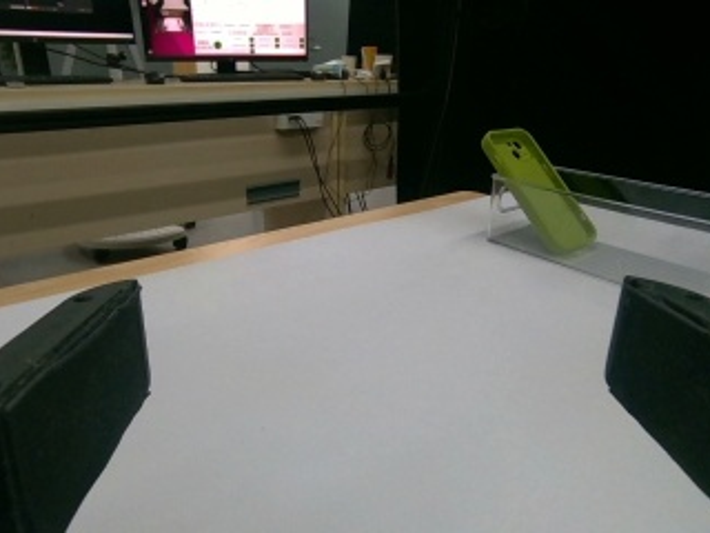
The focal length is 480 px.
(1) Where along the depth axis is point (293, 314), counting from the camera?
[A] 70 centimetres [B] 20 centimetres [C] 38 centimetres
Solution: C
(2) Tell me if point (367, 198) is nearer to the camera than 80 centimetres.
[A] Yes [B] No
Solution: B
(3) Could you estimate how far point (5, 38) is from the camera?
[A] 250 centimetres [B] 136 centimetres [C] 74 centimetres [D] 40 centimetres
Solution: B
